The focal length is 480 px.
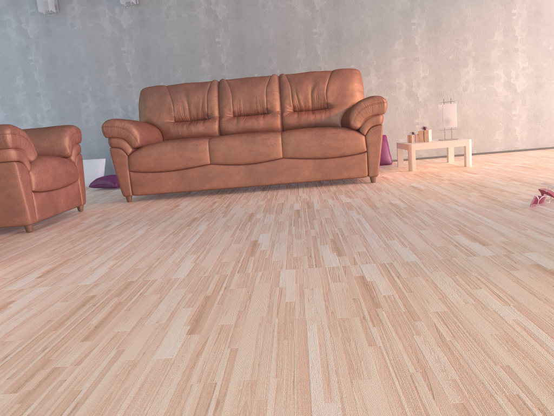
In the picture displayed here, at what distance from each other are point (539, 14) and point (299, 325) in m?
5.28

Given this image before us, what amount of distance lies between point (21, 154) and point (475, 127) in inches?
176

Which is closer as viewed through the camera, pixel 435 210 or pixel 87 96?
pixel 435 210

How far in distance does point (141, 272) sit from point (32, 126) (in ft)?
14.8

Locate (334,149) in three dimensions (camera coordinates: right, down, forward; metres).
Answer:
(0.43, -0.44, 3.62)

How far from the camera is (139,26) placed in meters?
5.23

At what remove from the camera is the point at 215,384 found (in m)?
0.92

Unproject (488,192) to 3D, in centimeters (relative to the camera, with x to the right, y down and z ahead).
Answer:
(124, -9, 282)

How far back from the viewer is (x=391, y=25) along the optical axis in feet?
16.8

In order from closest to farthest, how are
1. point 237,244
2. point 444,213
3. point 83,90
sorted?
point 237,244 → point 444,213 → point 83,90

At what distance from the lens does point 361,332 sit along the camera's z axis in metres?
1.09

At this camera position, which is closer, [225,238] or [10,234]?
[225,238]

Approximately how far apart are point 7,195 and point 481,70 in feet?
15.4

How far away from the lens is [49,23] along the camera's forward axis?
525 centimetres

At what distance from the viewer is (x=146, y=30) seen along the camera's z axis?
17.2 feet

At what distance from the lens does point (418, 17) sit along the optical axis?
5.10 meters

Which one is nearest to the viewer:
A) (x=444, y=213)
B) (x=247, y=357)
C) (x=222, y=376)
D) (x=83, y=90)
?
(x=222, y=376)

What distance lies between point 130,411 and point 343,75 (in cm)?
387

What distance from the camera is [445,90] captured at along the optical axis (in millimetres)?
5219

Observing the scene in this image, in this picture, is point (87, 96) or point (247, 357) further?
point (87, 96)

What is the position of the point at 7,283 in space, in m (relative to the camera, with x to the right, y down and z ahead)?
(-0.99, 0.28, 1.76)

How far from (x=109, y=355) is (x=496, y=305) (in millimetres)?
932

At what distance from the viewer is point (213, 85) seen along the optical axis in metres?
4.38
